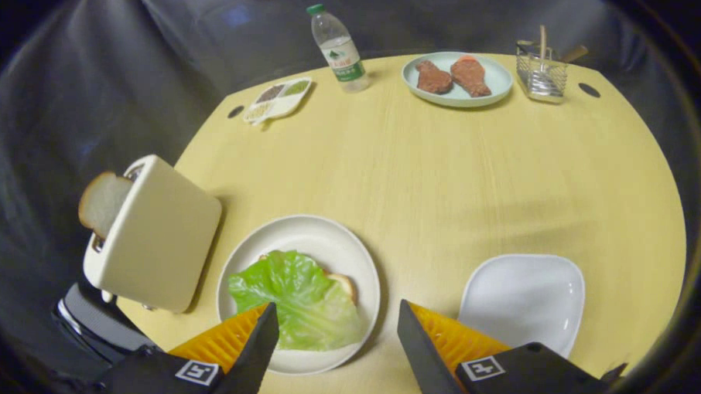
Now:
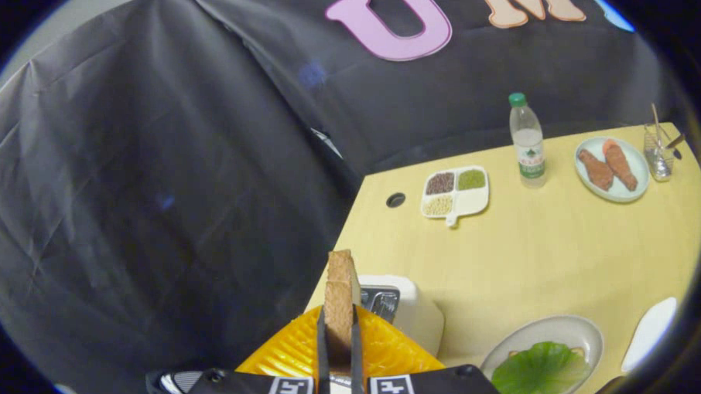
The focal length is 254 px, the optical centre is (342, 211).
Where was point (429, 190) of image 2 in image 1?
[259, 100]
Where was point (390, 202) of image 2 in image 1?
[231, 114]
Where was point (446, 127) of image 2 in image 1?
[302, 49]
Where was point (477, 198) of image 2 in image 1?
[289, 103]
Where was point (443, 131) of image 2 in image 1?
[299, 52]
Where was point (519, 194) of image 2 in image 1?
[335, 98]
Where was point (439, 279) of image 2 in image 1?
[233, 175]
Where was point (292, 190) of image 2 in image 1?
[159, 114]
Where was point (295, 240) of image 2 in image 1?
hidden
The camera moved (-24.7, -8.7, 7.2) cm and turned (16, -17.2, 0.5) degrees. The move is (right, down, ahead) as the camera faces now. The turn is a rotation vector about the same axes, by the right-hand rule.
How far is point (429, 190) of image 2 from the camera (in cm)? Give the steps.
Same point in image 1: (259, 100)
Lens distortion: too large to triangulate
Depth ≈ 61.0 cm
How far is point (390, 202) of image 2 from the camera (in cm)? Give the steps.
Same point in image 1: (231, 114)
Lens distortion: too large to triangulate
Depth ≈ 68.8 cm
